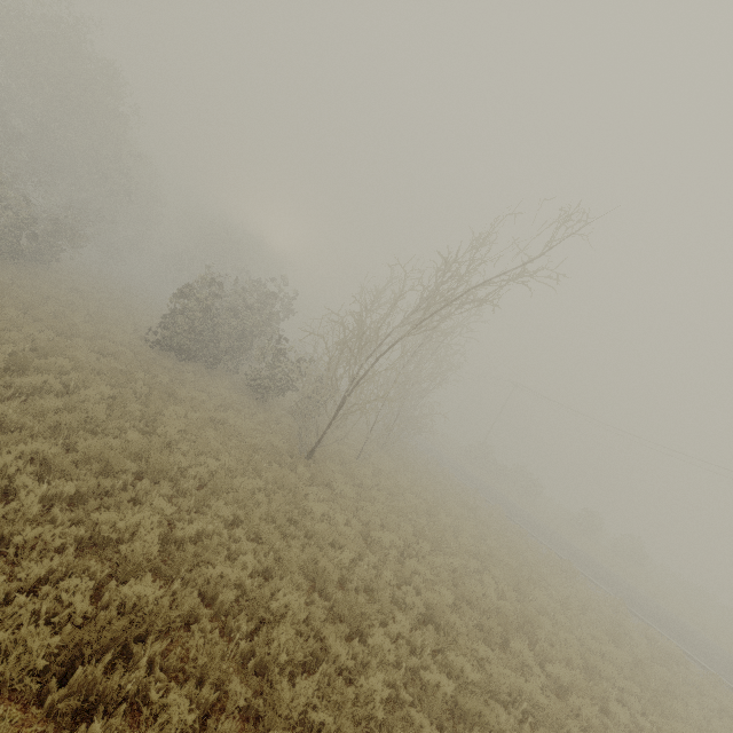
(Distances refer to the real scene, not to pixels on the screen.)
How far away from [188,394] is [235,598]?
11012mm

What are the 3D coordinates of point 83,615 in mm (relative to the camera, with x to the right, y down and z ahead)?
(-3526, 3098, 4559)

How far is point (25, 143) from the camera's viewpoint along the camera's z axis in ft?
84.2

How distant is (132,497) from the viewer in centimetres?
758

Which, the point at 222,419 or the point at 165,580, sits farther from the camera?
the point at 222,419

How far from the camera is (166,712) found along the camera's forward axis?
3908mm

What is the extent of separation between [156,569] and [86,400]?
6.21 meters

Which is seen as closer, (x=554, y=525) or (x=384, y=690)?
(x=384, y=690)

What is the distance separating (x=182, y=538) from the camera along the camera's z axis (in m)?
6.86

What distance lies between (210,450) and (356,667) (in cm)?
693

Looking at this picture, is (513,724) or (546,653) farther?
(546,653)

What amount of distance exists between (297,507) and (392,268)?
57.6 ft

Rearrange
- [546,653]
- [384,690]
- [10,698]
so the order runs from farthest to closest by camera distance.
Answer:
[546,653]
[384,690]
[10,698]

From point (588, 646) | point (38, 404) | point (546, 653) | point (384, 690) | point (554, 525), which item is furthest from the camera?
point (554, 525)

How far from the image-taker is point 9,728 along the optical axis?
3.53 metres

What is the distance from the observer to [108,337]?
54.6 ft

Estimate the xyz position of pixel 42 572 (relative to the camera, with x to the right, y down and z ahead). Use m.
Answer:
(-4.20, 2.67, 4.75)

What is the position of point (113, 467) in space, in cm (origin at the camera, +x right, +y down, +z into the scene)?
(-521, 209, 756)

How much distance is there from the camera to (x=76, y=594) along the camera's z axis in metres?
4.59

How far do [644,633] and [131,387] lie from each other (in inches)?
882

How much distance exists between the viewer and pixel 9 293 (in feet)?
50.1
